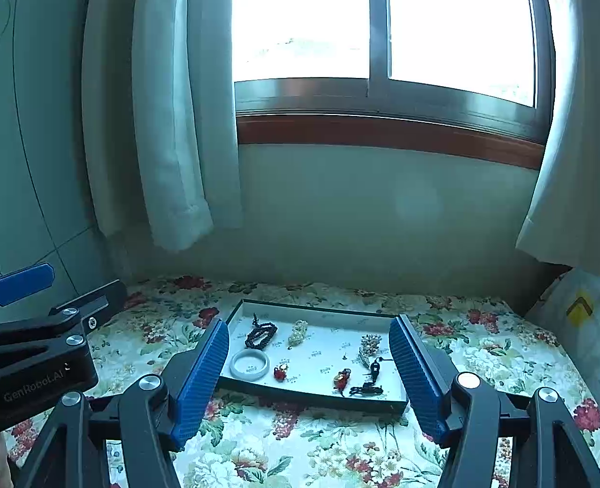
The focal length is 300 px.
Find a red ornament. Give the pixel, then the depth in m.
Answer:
[342, 380], 0.438 m

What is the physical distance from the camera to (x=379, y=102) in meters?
0.690

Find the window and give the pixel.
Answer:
(382,8)

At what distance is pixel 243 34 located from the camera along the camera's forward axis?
2.296ft

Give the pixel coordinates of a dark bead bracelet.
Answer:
(260, 335)

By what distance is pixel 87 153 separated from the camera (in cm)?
59.1

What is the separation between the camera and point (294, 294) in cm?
69.4

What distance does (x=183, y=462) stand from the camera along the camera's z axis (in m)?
0.301

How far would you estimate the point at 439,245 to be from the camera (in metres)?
0.714

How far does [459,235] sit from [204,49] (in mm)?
758

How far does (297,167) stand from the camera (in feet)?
2.273

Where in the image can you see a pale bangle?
(249,365)

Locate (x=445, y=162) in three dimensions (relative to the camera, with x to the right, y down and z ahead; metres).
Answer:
(0.348, -0.198, 0.630)

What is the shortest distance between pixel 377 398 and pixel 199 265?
62.9 cm

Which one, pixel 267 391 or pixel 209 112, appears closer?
pixel 267 391

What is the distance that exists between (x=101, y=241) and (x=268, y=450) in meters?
0.826

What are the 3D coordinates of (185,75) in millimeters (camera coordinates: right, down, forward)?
(-237, -346, 502)

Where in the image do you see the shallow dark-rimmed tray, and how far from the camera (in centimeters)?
(306, 400), 39.9 centimeters

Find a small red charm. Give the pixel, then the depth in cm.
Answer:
[279, 371], 45.9 cm

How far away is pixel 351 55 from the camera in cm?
68.7

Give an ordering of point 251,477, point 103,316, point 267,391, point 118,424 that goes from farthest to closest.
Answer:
point 267,391
point 251,477
point 103,316
point 118,424

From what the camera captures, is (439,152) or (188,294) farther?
(188,294)

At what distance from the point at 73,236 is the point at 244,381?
67.2 centimetres
